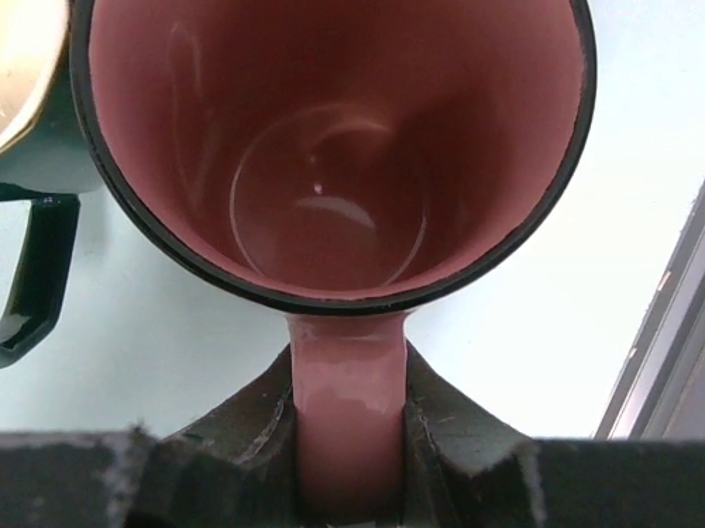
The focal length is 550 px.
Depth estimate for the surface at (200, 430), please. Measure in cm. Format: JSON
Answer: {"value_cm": 8.1}
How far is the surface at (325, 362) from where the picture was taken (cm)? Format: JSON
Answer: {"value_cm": 9.6}
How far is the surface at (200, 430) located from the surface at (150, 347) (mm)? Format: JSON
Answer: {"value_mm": 144}
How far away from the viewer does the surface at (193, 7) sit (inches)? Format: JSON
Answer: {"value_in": 4.3}
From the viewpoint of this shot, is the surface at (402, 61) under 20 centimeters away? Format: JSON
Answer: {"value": true}
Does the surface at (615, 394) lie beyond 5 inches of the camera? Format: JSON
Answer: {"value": true}
